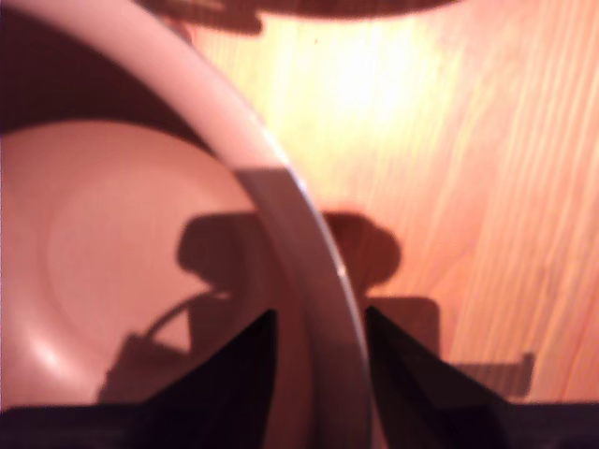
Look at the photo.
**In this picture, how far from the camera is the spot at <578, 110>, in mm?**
167mm

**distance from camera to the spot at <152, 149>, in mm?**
170mm

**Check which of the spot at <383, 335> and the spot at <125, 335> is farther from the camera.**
The spot at <125, 335>

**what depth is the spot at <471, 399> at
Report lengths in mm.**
79mm

